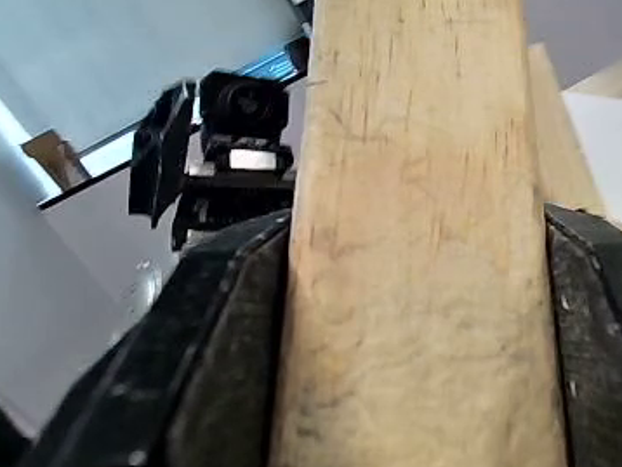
Could you estimate how far the surface at (502, 382) is from the camera? No need to be exact.
around 3 inches
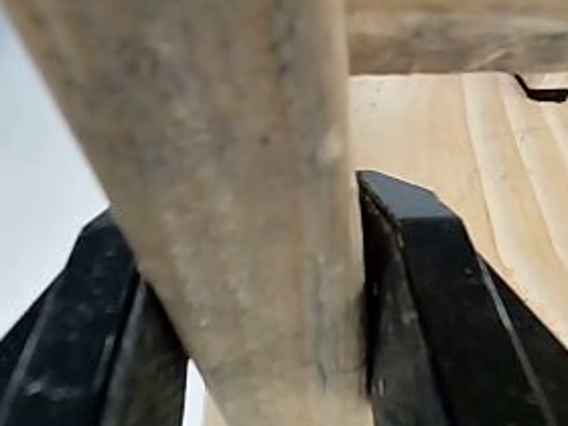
Could you estimate how far the surface at (228, 337) is from the camera? No need to be exact.
around 3 inches
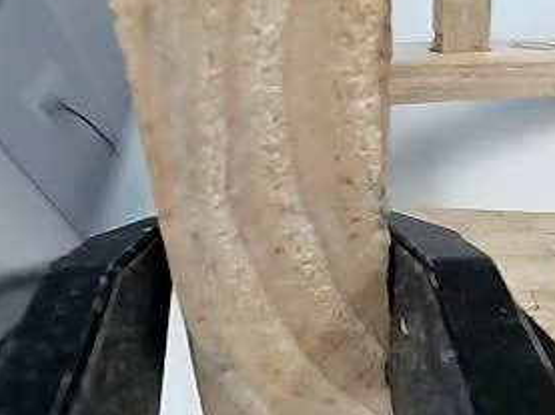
Could you estimate how far the surface at (387, 257) is from the camera? No need to be exact.
around 3 inches
